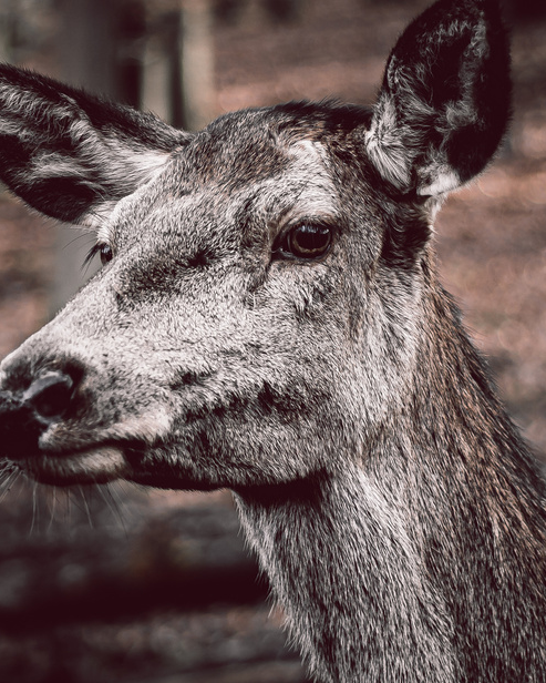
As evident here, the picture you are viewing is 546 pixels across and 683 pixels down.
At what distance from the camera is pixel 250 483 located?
2.61 meters

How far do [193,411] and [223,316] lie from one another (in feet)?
0.81

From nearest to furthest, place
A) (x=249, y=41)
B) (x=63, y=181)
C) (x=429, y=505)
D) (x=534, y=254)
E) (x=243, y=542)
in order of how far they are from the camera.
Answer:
1. (x=429, y=505)
2. (x=63, y=181)
3. (x=243, y=542)
4. (x=534, y=254)
5. (x=249, y=41)

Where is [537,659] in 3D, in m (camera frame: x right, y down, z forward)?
(0.65, 0.77, 2.54)

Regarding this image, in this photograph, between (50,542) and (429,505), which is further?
(50,542)

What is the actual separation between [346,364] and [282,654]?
3.96 meters

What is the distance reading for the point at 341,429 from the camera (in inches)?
104

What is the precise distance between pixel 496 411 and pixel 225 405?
0.80 metres

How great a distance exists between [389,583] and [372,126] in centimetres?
115

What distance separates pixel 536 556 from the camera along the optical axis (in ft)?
8.71

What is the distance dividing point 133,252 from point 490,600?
124 centimetres

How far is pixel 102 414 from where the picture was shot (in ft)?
7.83

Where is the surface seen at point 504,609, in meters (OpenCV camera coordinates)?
(0.57, 0.66, 2.57)

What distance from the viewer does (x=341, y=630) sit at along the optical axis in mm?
2610

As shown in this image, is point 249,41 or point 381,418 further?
point 249,41

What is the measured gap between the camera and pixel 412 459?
8.74 feet

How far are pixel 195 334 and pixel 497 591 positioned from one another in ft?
3.21

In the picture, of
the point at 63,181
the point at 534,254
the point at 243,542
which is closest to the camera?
the point at 63,181

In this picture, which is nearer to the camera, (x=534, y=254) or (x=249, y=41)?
(x=534, y=254)

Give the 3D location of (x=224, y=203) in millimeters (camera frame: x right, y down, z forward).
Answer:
(-121, -339, 2669)

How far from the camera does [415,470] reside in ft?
8.71

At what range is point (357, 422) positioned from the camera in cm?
265

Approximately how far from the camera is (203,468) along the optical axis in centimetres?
254
